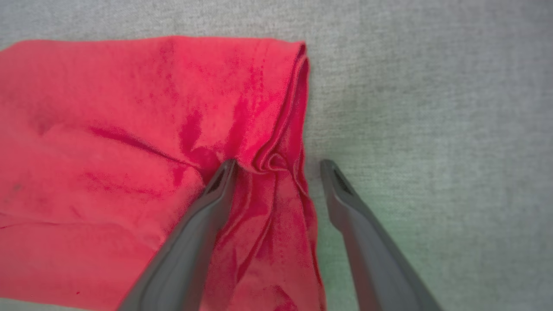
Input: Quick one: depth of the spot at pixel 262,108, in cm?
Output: 9.2 centimeters.
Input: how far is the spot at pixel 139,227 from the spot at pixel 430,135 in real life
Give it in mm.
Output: 134 millimeters.
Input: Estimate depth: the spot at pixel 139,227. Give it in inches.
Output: 3.8 inches.
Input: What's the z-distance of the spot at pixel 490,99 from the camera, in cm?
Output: 8.2 centimeters.
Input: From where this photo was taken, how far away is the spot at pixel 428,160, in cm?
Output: 8.8 centimeters.
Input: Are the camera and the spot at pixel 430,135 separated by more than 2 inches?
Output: Yes.
